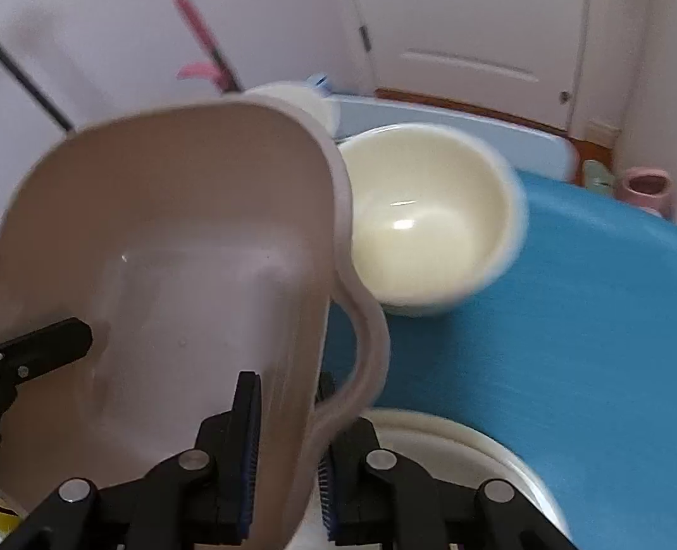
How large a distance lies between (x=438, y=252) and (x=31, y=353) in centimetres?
18.9

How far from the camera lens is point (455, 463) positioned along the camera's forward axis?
0.135 meters

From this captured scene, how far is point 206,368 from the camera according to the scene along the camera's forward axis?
13.3 centimetres

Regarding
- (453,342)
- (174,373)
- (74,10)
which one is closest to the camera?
(174,373)

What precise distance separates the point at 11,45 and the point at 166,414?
22.85 inches

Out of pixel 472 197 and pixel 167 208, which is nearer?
pixel 167 208

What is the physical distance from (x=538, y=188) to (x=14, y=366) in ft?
0.893

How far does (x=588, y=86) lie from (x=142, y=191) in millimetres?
1195

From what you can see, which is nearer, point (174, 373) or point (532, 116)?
point (174, 373)

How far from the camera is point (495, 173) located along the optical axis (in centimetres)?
17.2

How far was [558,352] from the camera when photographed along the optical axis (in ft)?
0.559

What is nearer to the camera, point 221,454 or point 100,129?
point 221,454

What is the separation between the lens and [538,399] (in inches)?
6.41

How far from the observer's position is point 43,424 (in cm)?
11.2

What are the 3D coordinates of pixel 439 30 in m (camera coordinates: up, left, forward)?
(0.704, -0.319, 0.950)

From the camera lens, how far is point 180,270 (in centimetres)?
14.9

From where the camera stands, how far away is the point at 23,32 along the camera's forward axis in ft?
1.104

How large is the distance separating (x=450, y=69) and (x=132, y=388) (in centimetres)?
123.8

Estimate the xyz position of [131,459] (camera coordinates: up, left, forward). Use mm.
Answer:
(-72, 78, 123)

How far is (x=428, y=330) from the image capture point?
0.189m

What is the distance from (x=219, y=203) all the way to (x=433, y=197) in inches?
4.64

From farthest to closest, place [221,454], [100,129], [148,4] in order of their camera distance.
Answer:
[148,4], [100,129], [221,454]

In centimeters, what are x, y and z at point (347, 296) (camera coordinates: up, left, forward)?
(-0.4, -0.2, 7.9)
